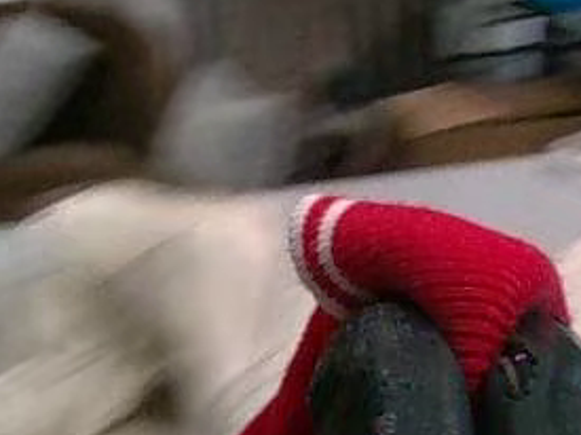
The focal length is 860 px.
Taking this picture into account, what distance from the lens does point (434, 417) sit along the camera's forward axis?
0.07m

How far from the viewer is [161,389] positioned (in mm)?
348

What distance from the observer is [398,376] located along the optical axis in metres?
0.07

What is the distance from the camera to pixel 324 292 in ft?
0.30

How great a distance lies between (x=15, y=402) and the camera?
32.1cm

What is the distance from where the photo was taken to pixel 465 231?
8.7cm

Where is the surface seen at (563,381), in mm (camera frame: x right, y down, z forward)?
(23, 14, 70)

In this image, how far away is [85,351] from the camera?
0.35 m

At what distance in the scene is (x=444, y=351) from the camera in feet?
0.24

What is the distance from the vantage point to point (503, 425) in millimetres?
68
